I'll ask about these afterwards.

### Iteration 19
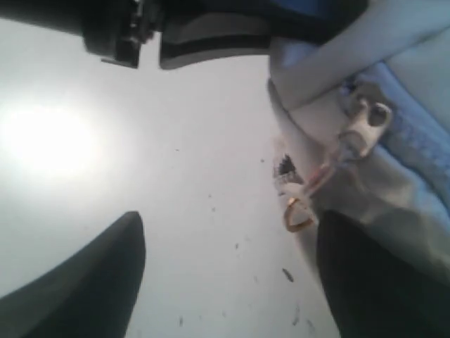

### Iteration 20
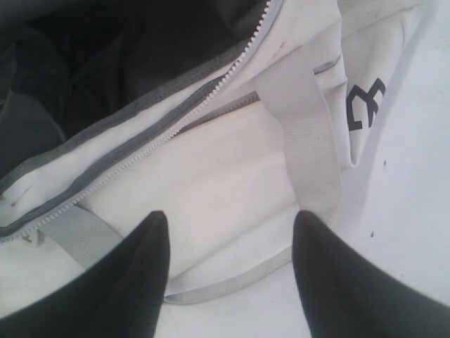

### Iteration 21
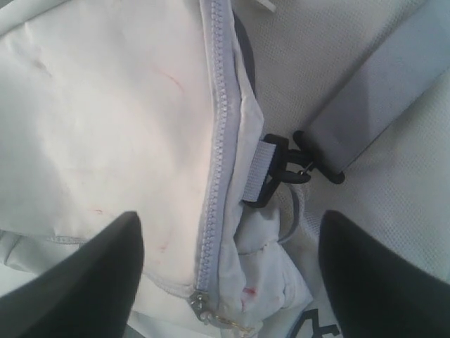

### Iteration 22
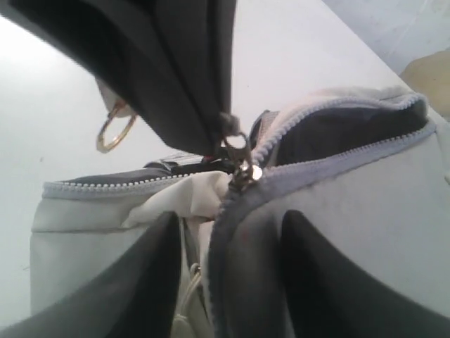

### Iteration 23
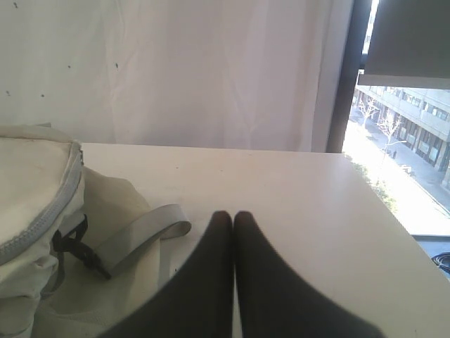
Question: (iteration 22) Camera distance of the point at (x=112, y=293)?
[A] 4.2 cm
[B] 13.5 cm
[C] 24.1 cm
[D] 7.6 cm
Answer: D

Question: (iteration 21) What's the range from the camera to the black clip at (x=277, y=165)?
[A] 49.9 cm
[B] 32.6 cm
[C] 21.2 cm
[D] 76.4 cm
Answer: C

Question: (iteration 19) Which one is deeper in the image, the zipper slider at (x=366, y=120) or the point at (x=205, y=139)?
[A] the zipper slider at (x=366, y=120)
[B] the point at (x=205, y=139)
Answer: B

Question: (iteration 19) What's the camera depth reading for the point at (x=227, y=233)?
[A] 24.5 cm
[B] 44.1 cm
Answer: A

